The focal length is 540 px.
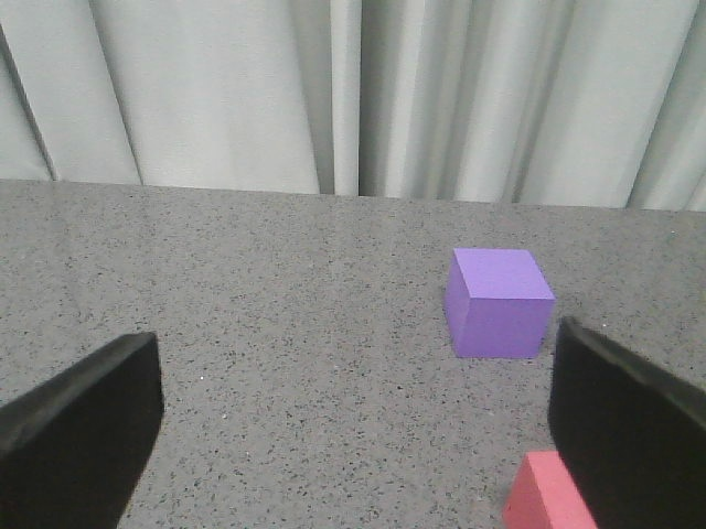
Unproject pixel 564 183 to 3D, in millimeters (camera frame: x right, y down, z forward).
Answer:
(240, -65, 621)

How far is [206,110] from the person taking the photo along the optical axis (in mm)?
562

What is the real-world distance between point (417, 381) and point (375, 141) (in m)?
0.308

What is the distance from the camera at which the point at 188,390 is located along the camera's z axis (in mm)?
375

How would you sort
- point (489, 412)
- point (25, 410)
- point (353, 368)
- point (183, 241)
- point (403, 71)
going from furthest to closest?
1. point (403, 71)
2. point (183, 241)
3. point (353, 368)
4. point (489, 412)
5. point (25, 410)

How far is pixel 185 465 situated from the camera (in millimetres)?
327

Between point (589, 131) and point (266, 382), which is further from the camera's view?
point (589, 131)

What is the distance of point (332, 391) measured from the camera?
0.379 metres

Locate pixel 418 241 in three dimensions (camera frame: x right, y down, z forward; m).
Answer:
(0.065, 0.002, 0.541)

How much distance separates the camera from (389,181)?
0.623 metres

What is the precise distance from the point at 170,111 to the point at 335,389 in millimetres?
350

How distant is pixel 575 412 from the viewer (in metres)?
0.090

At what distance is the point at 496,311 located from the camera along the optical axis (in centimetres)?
38.5

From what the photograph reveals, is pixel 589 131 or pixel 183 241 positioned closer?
pixel 183 241

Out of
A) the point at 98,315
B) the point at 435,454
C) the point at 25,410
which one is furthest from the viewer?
the point at 98,315

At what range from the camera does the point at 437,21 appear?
0.531 m

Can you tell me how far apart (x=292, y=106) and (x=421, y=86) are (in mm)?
135

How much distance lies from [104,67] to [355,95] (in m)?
0.246

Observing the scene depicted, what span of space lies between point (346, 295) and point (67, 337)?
21.8cm

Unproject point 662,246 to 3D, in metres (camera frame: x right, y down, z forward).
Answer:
(0.316, 0.006, 0.558)

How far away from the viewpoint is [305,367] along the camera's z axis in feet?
1.303

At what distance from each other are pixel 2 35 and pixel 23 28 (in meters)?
0.042
